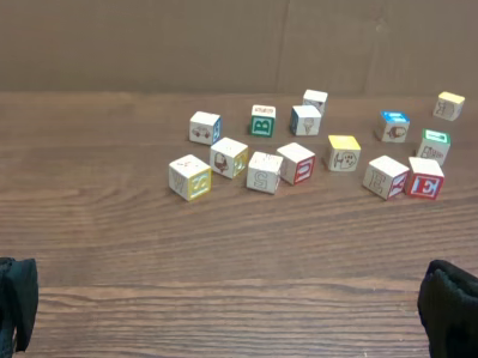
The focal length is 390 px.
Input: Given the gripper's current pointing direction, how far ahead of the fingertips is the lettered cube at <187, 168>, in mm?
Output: about 261 millimeters
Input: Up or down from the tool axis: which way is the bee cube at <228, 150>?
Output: down
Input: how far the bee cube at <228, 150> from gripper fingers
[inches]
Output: about 12.5 inches
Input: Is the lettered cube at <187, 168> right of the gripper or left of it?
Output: left
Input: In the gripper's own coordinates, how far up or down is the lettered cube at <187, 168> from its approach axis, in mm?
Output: down by 118 millimeters
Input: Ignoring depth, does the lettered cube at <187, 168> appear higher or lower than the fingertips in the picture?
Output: higher
